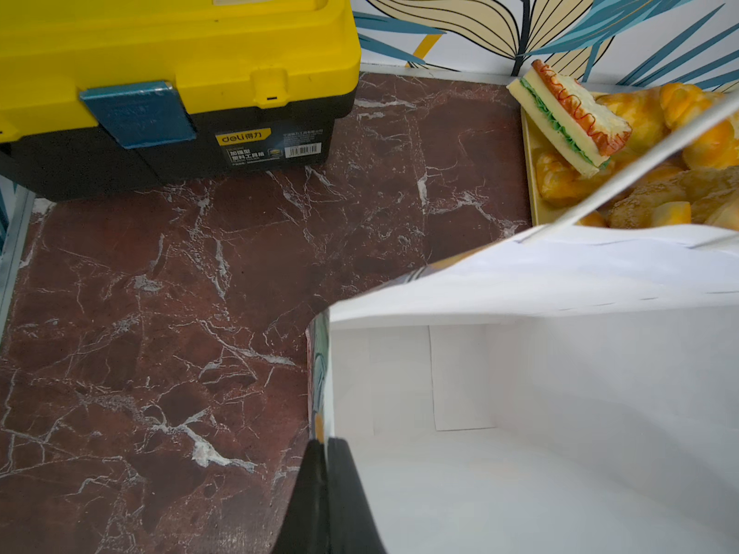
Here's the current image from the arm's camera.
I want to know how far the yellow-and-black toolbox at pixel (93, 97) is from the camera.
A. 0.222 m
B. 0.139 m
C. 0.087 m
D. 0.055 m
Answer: A
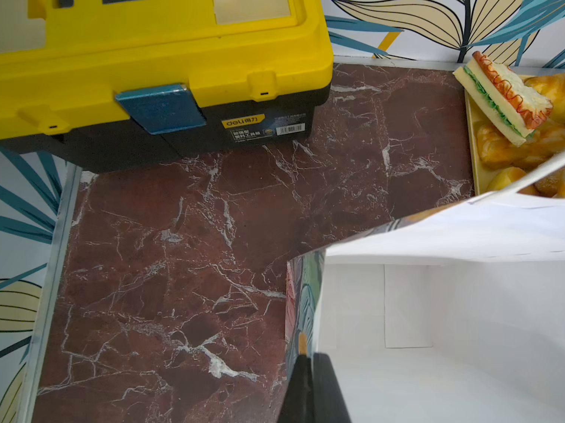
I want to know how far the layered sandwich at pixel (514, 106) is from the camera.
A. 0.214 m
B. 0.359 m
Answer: B
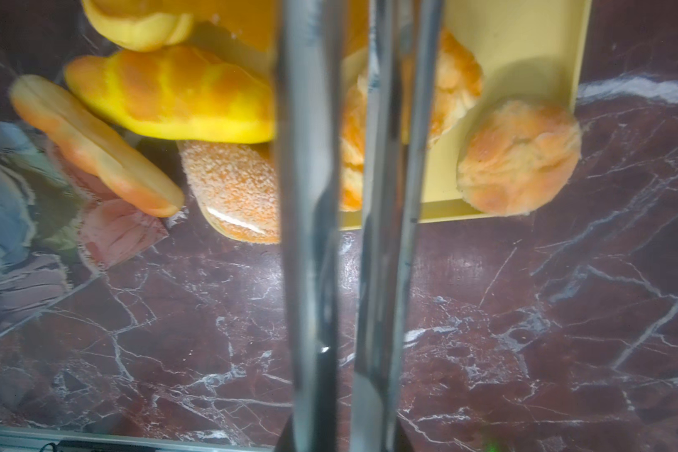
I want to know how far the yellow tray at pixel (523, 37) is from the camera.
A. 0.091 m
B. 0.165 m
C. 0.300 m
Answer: B
